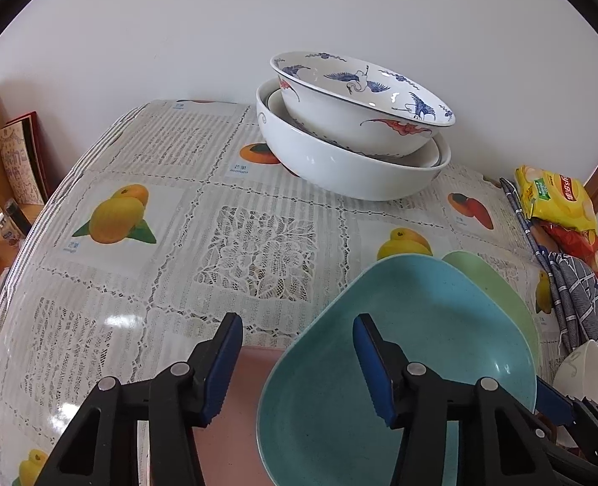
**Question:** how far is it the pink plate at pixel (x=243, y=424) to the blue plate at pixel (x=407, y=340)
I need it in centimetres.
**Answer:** 10.1cm

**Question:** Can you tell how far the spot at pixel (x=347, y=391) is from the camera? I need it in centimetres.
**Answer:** 10.8cm

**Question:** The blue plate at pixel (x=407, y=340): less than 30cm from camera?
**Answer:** yes

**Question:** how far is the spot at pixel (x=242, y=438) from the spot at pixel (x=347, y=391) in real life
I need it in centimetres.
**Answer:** 6.2cm

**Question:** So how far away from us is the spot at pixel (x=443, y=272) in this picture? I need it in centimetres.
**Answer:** 13.0cm

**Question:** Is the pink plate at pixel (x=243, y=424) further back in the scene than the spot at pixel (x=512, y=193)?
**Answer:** no

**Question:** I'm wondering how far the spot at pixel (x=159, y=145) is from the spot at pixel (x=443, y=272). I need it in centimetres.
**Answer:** 29.0cm

